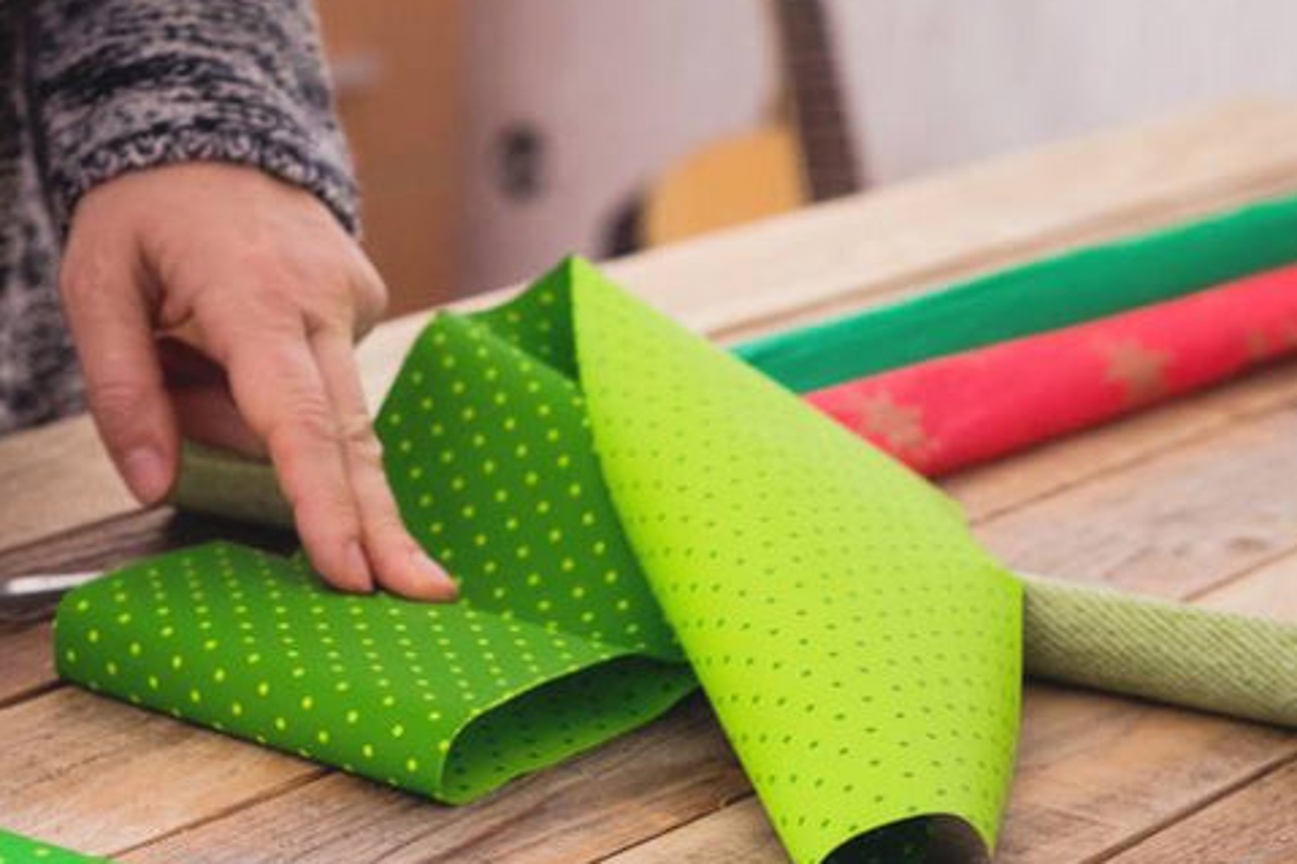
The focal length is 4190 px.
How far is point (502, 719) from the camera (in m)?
1.404
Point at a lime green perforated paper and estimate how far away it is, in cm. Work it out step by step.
Pixel: (616, 597)
Opposite edges: (69, 597), (1016, 648)
Apparent size = √((1016 − 69)² + (648 − 597)²) = 948 px
Real size ≈ 32.1 cm
Distance from the camera = focal length × real size ÷ apparent size = 4190 × 32.1 ÷ 948 = 141.9 cm
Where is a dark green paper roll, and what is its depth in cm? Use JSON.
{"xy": [1135, 274], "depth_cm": 181.4}
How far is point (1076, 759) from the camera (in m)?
1.389
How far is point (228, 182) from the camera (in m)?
1.539
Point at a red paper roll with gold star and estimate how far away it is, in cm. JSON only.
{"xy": [1192, 339], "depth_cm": 174.2}
